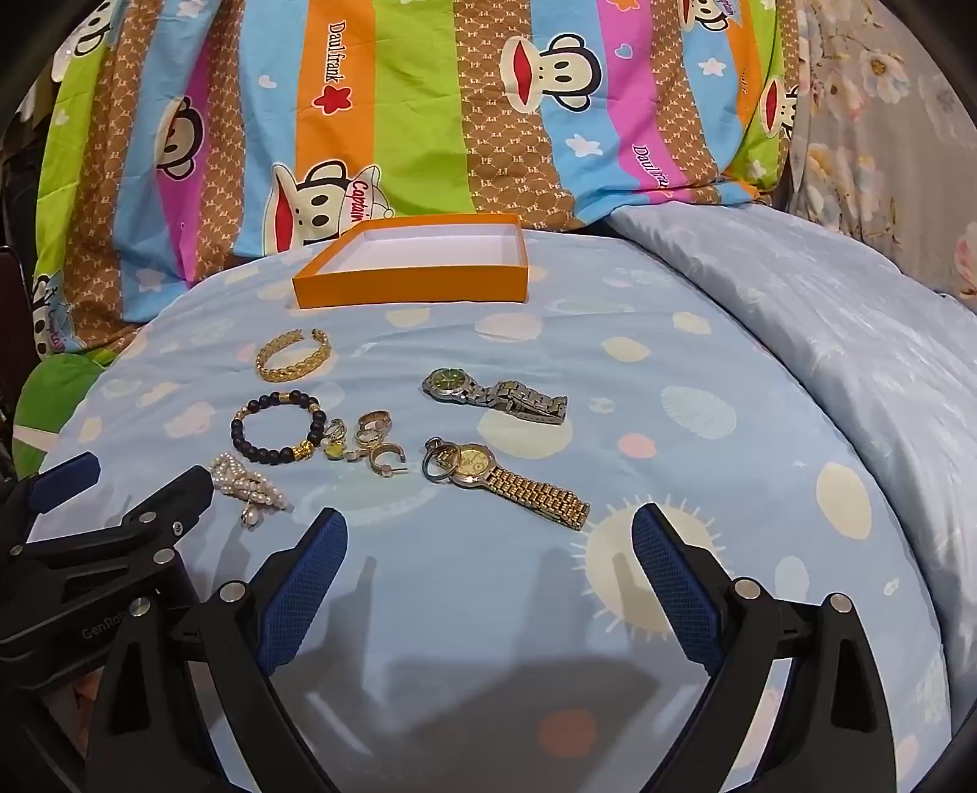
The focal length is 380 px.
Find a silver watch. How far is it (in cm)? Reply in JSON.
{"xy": [495, 394], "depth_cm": 20.4}
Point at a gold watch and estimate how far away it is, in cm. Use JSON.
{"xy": [507, 482], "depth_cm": 16.4}
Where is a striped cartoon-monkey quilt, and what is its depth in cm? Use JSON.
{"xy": [397, 110], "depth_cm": 46.7}
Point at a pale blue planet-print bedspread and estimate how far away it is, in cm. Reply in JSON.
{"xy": [758, 509], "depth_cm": 14.7}
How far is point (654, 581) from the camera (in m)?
0.09
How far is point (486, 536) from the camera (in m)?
0.15
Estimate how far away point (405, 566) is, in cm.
13.8
